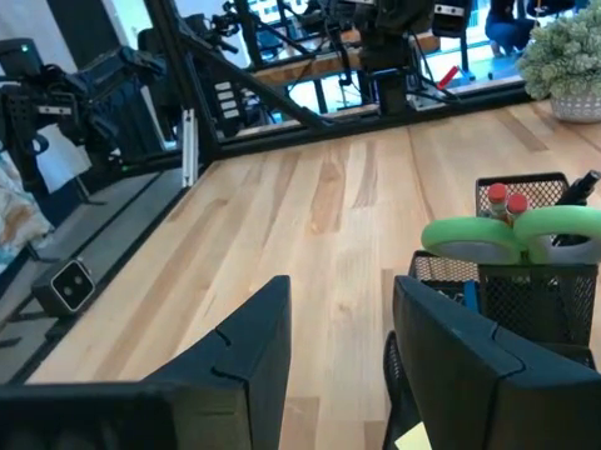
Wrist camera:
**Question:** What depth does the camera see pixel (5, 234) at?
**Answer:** 102.5 in

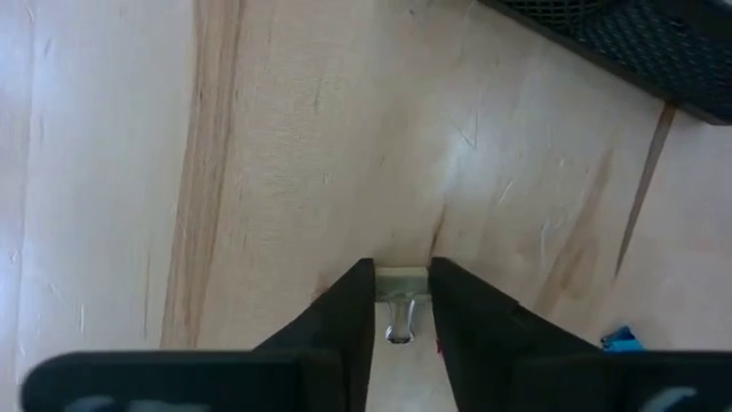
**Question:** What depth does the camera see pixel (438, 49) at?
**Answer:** 3.7 in

